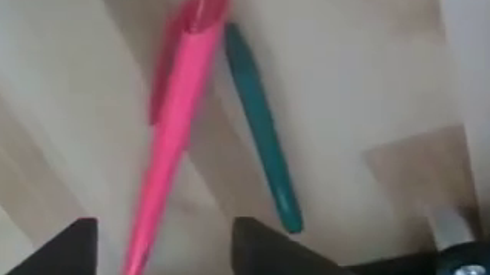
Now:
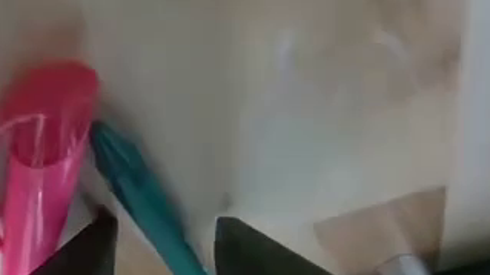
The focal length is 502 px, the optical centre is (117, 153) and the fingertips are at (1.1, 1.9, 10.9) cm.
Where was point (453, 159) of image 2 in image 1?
[460, 100]
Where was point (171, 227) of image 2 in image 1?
[264, 110]
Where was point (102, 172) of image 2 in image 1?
[226, 54]
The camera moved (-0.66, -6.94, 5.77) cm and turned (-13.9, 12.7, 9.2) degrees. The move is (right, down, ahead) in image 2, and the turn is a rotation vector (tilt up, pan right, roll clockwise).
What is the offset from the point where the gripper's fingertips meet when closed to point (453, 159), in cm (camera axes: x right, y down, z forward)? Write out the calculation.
In image 1: (460, 100)
Lens distortion: small
Without the rotation = (460, 100) rotated by (13.9, -12.7, -9.2) degrees = (311, -59)
Shift in y = -59 - 159 = -218 px
Pixels from centre = -59 - 153 = -212 px
Depth = (focal length × move down - pixels from centre × move ahead) / shift = (502 × (-6.94) - (-212) × 5.77) / (-218) = (-3483.88 - (-1223.24)) / (-218) = -2260.64 / (-218) = 10.4 cm
Right of the camera = (x - centre x) × depth / focal length = (453 - 117) × 10.4 / 502 = 7.0 cm
Down from the camera = (y - centre y) × depth / focal length = (159 - 153) × 10.4 / 502 = 0.1 cm
Offset = (right, down, depth) - fingertips = (7.0, 0.1, 10.4) - (1.1, 1.9, 10.9) = (5.9, -1.8, -0.5) cm
Between the fingers? no
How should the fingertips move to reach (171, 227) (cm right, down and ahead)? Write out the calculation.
In image 1: (264, 110)
Lens distortion: small
Without the rotation = (264, 110) rotated by (13.9, -12.7, -9.2) degrees = (135, -29)
Shift in y = -29 - 227 = -256 px
Pixels from centre = -29 - 153 = -182 px
Depth = (focal length × move down - pixels from centre × move ahead) / shift = (502 × (-6.94) - (-182) × 5.77) / (-256) = (-3483.88 - (-1050.14)) / (-256) = -2433.74 / (-256) = 9.5 cm
Right of the camera = (x - centre x) × depth / focal length = (171 - 117) × 9.5 / 502 = 1.0 cm
Down from the camera = (y - centre y) × depth / focal length = (227 - 153) × 9.5 / 502 = 1.4 cm
Offset = (right, down, depth) - fingertips = (1.0, 1.4, 9.5) - (1.1, 1.9, 10.9) = (-0.1, -0.5, -1.4) cm
Between the fingers? yes
